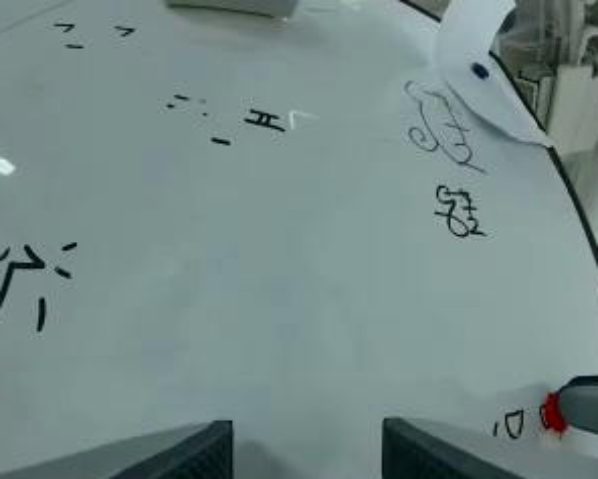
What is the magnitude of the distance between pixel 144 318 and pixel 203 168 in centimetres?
7.7

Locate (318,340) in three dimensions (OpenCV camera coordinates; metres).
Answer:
(0.008, 0.044, 0.129)

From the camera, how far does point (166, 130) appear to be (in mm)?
151

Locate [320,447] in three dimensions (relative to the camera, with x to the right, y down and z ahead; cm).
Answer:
(0.8, 8.5, 10.7)

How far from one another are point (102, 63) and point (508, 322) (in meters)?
0.309

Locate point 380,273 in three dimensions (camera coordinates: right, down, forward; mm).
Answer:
(43, 18, 157)

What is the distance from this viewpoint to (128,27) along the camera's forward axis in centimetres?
18.0

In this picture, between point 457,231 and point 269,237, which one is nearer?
point 269,237

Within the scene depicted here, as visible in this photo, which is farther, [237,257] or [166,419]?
[237,257]

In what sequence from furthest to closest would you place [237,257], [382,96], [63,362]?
[382,96] → [237,257] → [63,362]

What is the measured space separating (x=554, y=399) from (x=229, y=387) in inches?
8.59

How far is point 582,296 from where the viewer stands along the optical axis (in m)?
0.238

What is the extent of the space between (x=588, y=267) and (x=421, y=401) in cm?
31.2

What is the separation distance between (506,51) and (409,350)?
2621 mm

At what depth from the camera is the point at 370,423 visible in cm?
11.9

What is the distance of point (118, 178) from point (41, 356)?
8.3cm

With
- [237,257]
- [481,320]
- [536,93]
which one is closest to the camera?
[237,257]

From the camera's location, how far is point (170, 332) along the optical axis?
110 millimetres

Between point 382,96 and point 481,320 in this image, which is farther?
point 382,96

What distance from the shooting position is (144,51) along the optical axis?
17.4cm

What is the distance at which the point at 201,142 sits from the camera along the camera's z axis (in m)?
0.155

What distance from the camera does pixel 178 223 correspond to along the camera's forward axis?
0.430ft

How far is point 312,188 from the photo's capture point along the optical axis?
16.6cm
